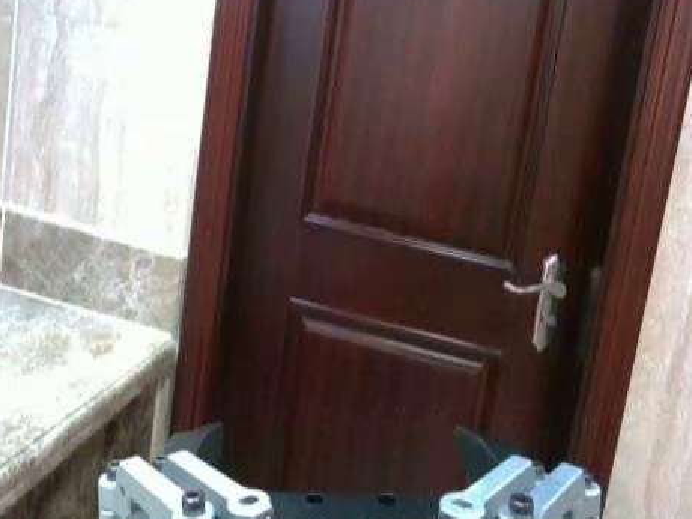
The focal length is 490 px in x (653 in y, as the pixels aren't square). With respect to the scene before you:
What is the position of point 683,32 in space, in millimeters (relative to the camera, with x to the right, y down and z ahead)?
(549, -278, 842)

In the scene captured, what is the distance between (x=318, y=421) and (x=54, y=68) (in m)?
0.719

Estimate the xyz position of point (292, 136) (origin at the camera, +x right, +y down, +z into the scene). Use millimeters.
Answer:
(-108, -182, 966)

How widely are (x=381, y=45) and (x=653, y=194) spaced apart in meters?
0.513

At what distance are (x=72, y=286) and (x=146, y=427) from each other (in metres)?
0.242

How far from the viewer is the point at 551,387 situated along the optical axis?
3.184 ft

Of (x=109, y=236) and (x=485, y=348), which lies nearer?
(x=109, y=236)

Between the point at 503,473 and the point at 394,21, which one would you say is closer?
the point at 503,473

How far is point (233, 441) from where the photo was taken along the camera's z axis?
98.5 cm

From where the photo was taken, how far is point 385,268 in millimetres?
977

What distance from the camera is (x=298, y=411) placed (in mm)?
994

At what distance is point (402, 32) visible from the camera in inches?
37.72

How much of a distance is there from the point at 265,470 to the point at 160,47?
0.657 metres

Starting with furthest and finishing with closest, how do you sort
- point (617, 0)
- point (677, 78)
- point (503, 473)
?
point (617, 0), point (677, 78), point (503, 473)

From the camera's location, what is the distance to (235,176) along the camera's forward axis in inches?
34.40

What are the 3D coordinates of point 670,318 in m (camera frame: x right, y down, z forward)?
(0.561, 0.077, 0.884)

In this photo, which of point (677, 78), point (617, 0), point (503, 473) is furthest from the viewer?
point (617, 0)

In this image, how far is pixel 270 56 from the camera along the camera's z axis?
0.953m

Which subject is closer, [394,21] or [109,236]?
[109,236]

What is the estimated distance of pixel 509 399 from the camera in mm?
984

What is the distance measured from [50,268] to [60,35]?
0.327 metres

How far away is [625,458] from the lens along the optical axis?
0.896 m

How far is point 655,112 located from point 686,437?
0.429 meters
